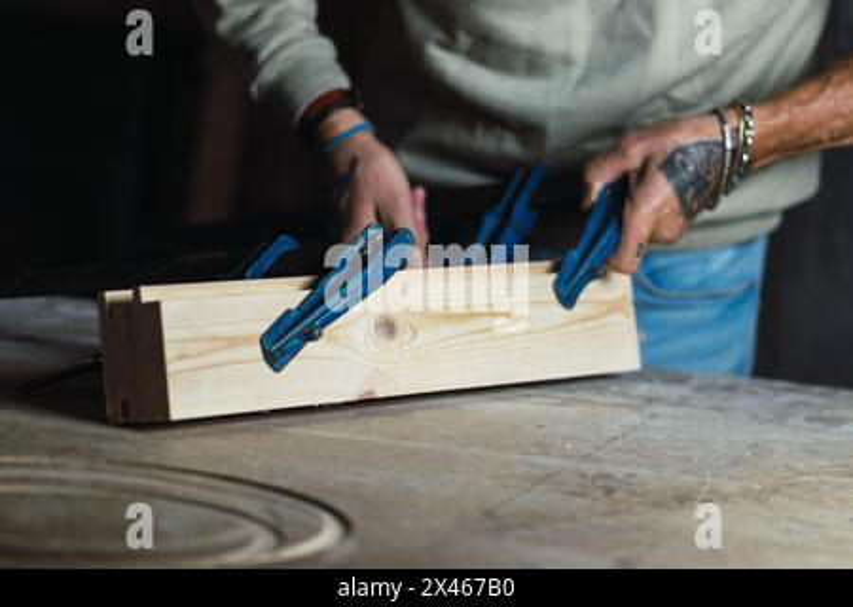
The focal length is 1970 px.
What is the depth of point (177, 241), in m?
1.653
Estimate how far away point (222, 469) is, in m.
1.181
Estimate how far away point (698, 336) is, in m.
1.696
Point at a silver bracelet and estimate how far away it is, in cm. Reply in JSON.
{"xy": [725, 154], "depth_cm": 148.9}
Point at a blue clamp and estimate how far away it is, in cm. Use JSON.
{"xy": [338, 293], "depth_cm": 130.5}
